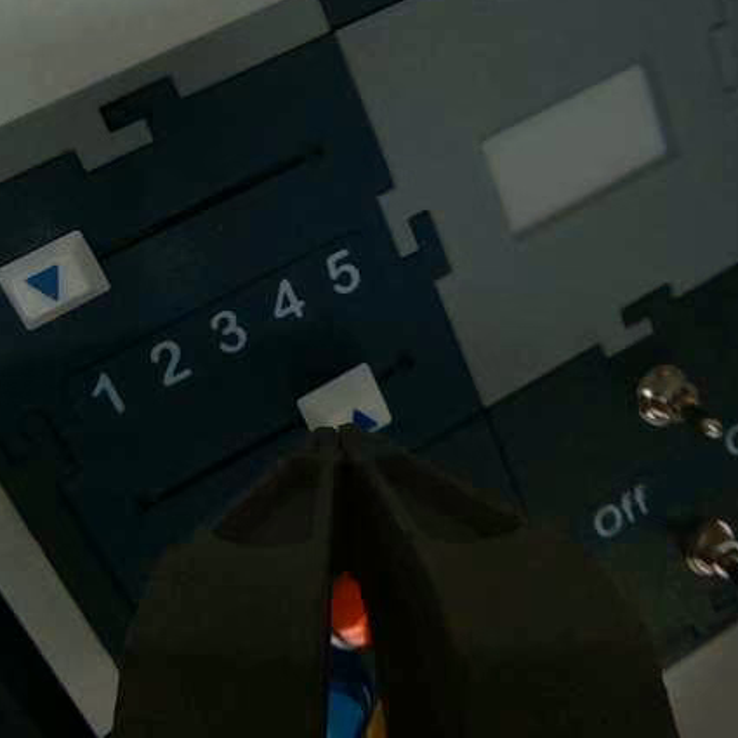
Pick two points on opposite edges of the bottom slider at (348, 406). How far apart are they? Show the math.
Physical size ≈ 1.8 cm
Edge pixels: (310, 426), (380, 391)
Size in the image = √((380 - 310)² + (426 - 391)²) = 78 px
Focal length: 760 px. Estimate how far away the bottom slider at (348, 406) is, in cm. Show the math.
Distance from the camera = focal length × physical size / size in the image = 760 × 1.8 / 78 = 17.5 cm
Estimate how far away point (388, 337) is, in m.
0.18
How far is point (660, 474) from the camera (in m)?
0.21
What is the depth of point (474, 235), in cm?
18.4
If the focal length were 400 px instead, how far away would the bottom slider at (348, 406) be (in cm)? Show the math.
Distance from the camera = focal length × physical size / size in the image = 400 × 1.8 / 78 = 9.2 cm
